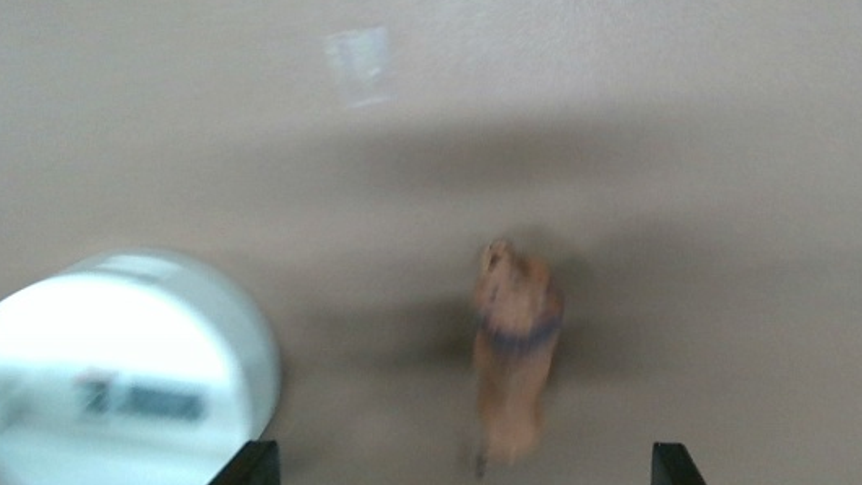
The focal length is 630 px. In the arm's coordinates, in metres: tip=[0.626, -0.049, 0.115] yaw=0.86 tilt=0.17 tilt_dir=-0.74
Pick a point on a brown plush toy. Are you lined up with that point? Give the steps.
Brown plush toy: at (519, 301)
Where the gripper would land: (479, 346)
Offset right in the image ≈ 0.014 m
Offset up in the image ≈ 0.020 m
Image right, in the arm's axes = (cos(yaw), sin(yaw)) = (cos(0.86), sin(0.86)) = (0.652, 0.758)
Image up, in the arm's axes = (-sin(yaw), cos(yaw)) = (-0.758, 0.652)
Move = offset right × image right + offset up × image up = 0.014 × (0.652, 0.758) + 0.020 × (-0.758, 0.652) = (-0.006, 0.024) m
New position = tip + move = (0.626, -0.049) + (-0.006, 0.024) = (0.620, -0.025) m
Length of the move = √((-0.006)² + 0.024²) = 0.025 m
Lined up (within 0.02 m)? 0.025 ≥ 0.02, so no
